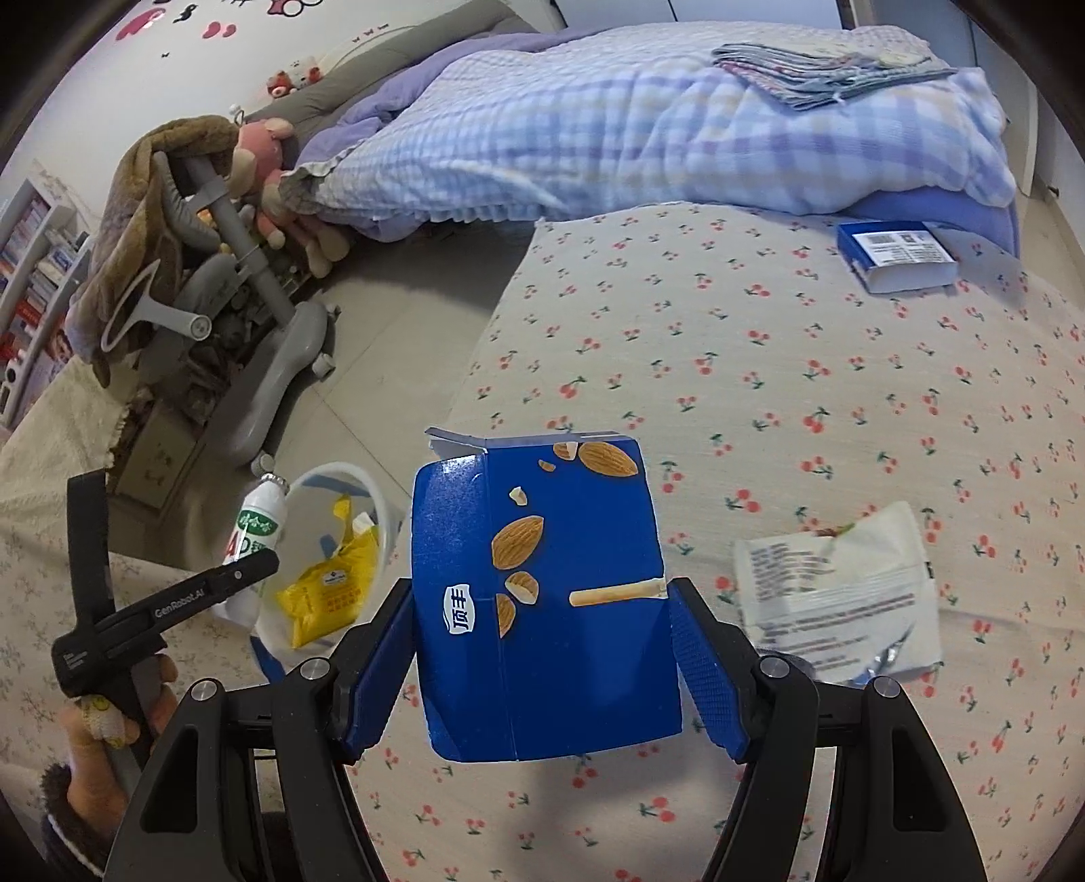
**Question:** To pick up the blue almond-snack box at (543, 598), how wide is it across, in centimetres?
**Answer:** Looks like 6.8 centimetres.

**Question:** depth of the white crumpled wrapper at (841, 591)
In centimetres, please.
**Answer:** Close to 13.9 centimetres.

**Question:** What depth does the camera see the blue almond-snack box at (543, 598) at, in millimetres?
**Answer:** Maybe 105 millimetres.

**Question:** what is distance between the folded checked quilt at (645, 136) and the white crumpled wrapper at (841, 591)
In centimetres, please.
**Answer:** Around 44.0 centimetres, point to point.

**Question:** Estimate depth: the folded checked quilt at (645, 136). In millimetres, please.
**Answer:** Estimated at 318 millimetres.

